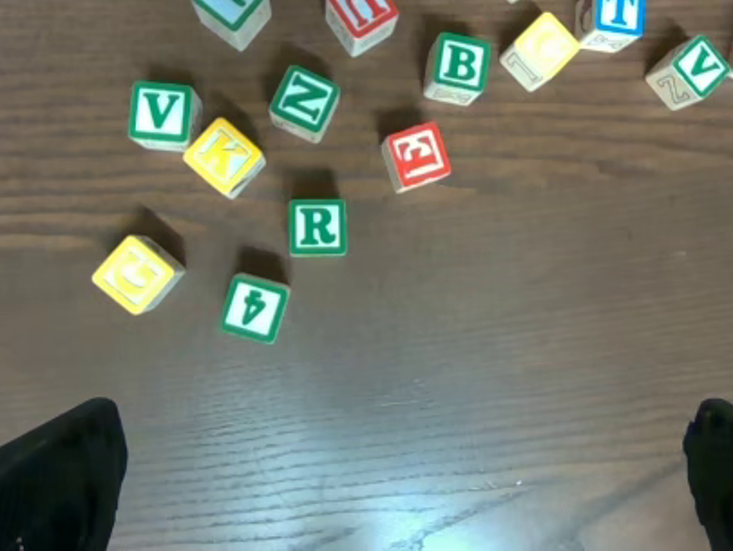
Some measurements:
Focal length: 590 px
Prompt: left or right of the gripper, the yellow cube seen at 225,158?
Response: Relative to the end effector, the yellow cube seen at 225,158 falls on the left.

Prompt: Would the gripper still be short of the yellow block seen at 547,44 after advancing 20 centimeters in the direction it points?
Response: yes

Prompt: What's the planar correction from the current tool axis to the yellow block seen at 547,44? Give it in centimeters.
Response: Pointing the fingers straight at the yellow block seen at 547,44 calls for a shift of 8.4 centimeters to the right and 1.7 centimeters up.

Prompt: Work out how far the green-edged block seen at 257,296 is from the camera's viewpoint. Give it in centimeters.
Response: Along the camera's viewing axis, the green-edged block seen at 257,296 is 30.7 centimeters out.

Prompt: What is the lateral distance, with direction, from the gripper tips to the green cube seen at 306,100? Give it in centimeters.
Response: With respect to the gripper tips, the lateral displacement of the green cube seen at 306,100 is 5.0 centimeters to the left.

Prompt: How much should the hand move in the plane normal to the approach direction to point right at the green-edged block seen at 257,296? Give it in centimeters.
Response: To center the green-edged block seen at 257,296 on the tool axis, the gripper moves 7.4 centimeters to the left and 9.6 centimeters down.

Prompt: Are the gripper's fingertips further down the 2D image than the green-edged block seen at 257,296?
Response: Yes.

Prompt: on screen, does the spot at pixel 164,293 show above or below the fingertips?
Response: In the picture, the spot at pixel 164,293 is above the fingertips.

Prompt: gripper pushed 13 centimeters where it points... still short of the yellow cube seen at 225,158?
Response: yes

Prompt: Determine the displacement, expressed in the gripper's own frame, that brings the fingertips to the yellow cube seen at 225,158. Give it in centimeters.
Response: Using the gripper's own axes, the move from the fingertips to the yellow cube seen at 225,158 is 9.2 centimeters to the left, 3.2 centimeters down and 22.1 centimeters forward.

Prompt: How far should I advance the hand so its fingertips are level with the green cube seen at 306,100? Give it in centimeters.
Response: In the gripper's forward direction, the gap from the tips to the green cube seen at 306,100 measures 24.2 centimeters.

